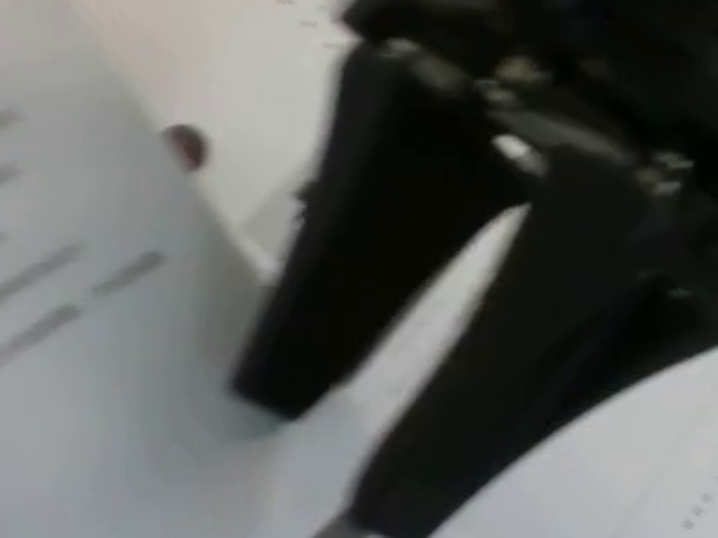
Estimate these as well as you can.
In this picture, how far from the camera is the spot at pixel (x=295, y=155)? about 37.6 centimeters
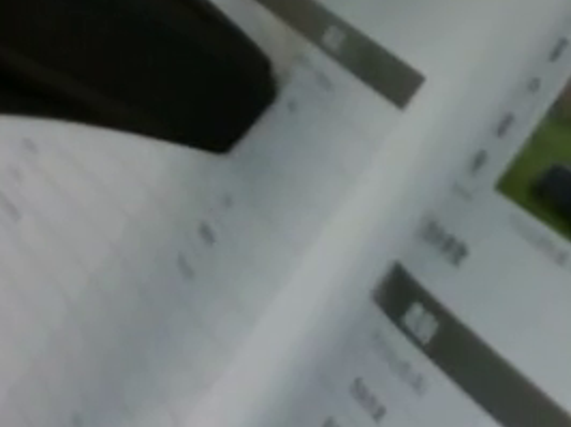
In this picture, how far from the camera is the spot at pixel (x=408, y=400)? about 20.5 centimeters
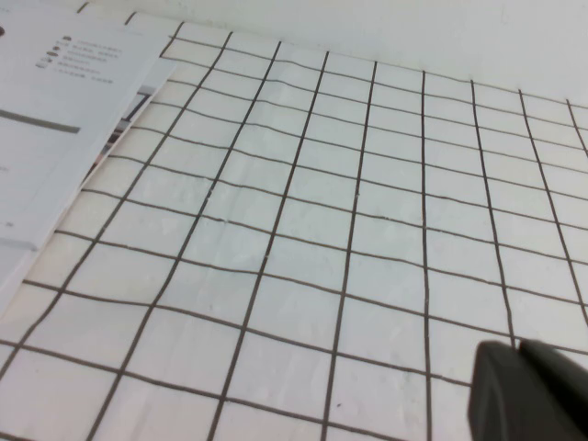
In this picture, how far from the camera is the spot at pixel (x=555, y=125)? about 53.7 centimeters
